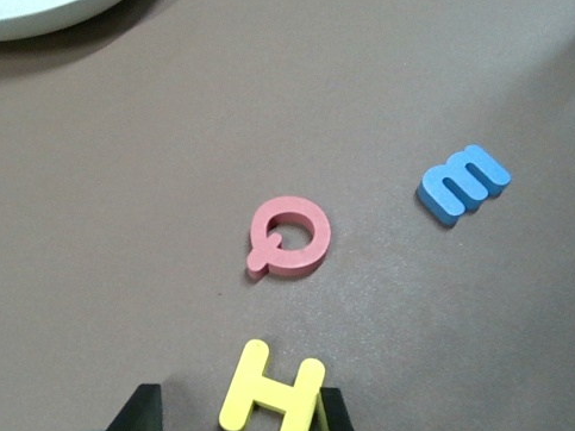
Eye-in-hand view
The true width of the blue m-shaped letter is 0.023 m.
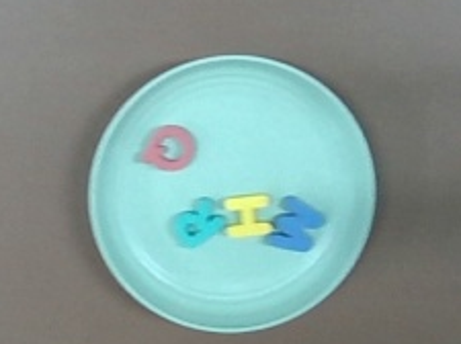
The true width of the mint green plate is 0.201 m.
